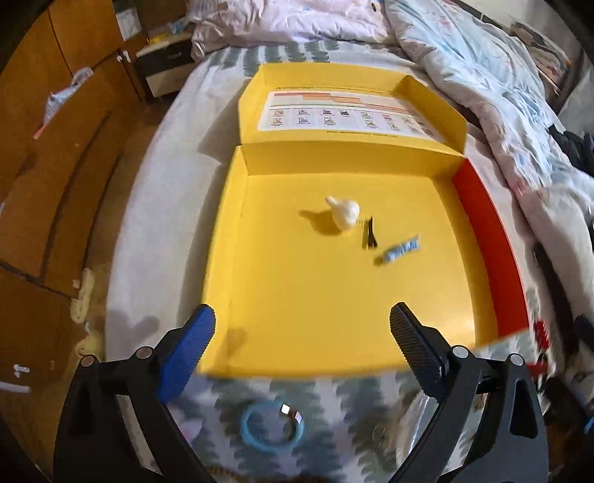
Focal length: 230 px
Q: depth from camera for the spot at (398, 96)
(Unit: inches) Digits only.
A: 15.0
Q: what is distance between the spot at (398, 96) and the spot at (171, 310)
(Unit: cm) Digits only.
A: 54.3
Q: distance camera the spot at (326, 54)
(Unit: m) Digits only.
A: 0.463
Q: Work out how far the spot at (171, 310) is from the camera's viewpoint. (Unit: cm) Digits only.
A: 21.7
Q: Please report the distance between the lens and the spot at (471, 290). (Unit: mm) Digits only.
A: 214
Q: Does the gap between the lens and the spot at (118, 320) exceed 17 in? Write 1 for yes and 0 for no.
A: 0
